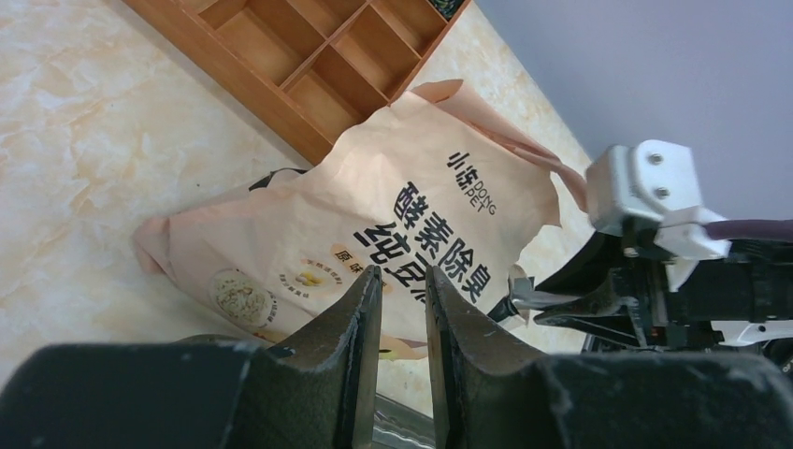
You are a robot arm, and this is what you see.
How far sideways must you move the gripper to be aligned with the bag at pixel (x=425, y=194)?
Right 0.5 inches

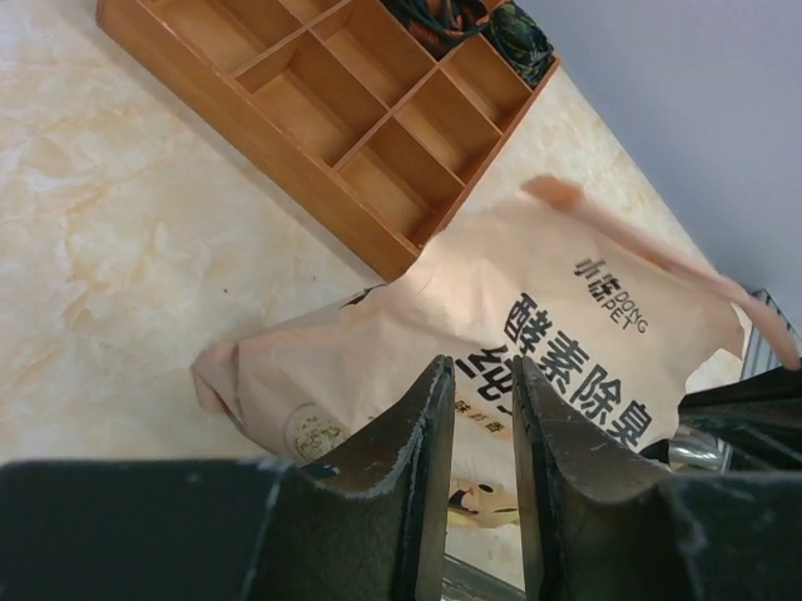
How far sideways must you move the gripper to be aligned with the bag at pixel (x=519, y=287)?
Right 0.6 inches

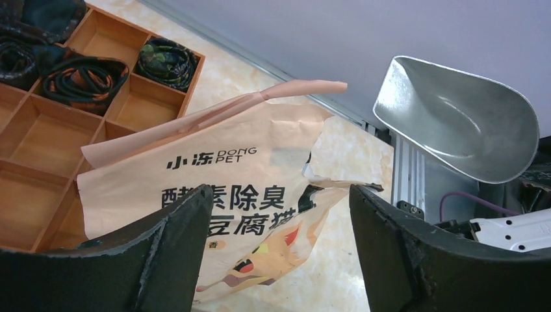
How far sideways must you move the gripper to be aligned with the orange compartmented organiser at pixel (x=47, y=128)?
Left 12.2 inches

